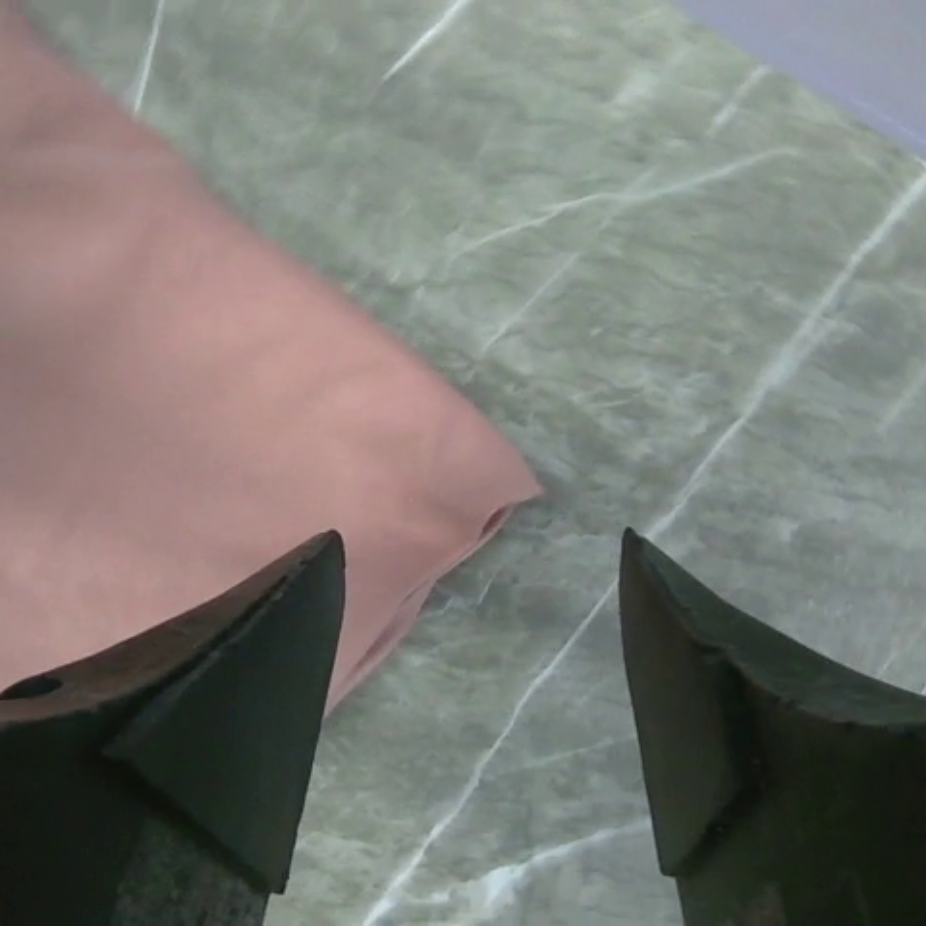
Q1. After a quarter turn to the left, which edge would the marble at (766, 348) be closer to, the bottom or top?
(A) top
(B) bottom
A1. (A) top

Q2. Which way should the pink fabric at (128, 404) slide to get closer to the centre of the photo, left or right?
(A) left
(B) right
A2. (B) right

